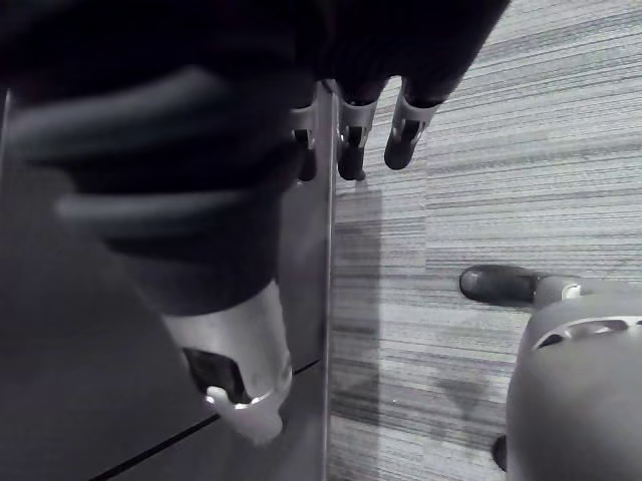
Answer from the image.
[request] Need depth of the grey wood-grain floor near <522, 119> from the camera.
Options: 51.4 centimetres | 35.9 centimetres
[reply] 51.4 centimetres
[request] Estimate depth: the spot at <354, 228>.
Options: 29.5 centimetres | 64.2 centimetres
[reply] 64.2 centimetres
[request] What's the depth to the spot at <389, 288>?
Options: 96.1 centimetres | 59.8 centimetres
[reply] 59.8 centimetres
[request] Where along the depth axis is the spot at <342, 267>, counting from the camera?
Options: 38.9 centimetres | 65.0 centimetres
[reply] 65.0 centimetres
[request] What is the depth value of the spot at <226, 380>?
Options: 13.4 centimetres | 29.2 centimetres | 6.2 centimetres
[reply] 6.2 centimetres
